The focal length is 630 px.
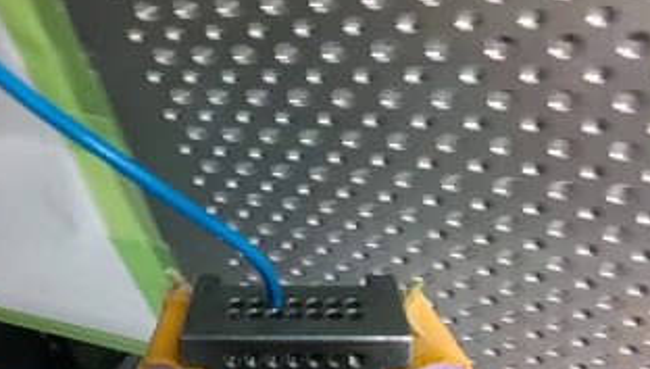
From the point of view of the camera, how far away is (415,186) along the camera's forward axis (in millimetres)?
272

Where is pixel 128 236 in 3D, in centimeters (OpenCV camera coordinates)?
(-12.1, 3.2, 37.9)

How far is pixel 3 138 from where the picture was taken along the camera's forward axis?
1.207 ft

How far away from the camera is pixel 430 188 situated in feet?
0.884

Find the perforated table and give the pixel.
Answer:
[517,144]

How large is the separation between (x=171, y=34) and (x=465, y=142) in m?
0.130

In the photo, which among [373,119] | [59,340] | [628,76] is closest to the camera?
[628,76]

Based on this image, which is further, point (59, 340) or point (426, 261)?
point (59, 340)

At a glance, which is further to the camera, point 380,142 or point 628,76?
point 380,142

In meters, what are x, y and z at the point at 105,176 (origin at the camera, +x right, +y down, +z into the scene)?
(-0.124, -0.005, 0.348)

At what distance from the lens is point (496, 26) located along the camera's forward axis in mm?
215

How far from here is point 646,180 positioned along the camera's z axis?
0.764 feet

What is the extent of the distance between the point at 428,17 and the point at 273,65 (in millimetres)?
66

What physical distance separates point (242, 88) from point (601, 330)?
0.637 feet

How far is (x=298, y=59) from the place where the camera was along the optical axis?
250mm

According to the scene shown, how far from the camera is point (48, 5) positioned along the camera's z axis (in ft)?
0.914

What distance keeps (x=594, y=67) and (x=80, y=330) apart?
1.455 ft

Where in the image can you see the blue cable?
(80, 134)

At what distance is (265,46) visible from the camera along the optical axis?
25.1cm
